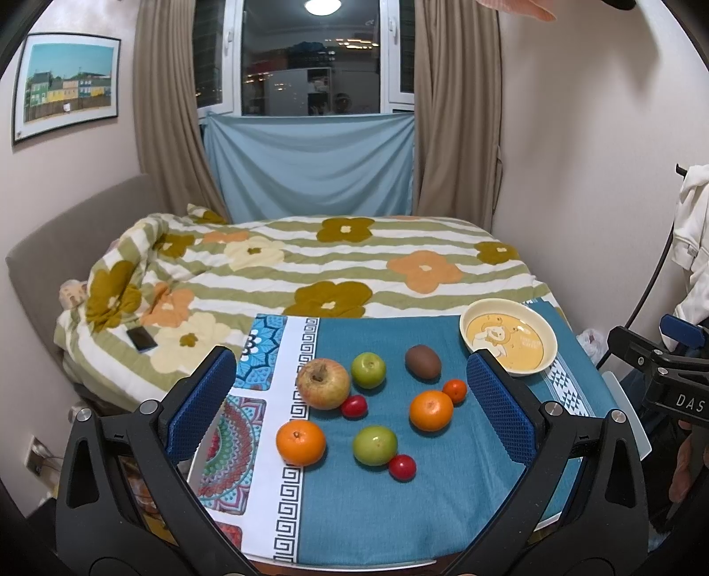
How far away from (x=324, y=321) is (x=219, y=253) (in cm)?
79.2

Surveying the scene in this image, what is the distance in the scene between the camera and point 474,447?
0.925 feet

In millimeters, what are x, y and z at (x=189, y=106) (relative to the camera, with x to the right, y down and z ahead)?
(-937, -955, 1158)

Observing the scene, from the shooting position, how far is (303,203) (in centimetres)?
167.0

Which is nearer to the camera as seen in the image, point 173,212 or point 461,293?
point 461,293

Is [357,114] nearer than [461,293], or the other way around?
[461,293]

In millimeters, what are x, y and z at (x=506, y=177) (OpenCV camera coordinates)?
(886, -541, 1316)

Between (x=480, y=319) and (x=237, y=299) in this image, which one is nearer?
(x=480, y=319)

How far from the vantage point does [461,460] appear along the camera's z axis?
0.268m

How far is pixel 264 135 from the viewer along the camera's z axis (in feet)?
4.709

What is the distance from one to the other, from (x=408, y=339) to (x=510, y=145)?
54.04 inches

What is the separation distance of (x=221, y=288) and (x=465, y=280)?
0.909 m

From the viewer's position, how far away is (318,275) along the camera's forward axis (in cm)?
99.7

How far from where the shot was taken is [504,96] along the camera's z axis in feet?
3.803

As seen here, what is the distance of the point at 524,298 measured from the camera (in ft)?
2.698

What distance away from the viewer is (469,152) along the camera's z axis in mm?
1420

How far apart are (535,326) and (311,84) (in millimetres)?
1642

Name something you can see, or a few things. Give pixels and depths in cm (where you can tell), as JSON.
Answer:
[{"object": "blue tablecloth", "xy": [363, 509]}, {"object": "flowered quilt", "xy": [310, 262], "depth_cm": 109.0}, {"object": "phone", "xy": [142, 339], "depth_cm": 66.1}, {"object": "red-yellow apple", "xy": [322, 384], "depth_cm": 32.4}, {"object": "small mandarin", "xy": [455, 391], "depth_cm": 33.7}, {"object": "kiwi", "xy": [423, 361], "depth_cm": 38.5}]
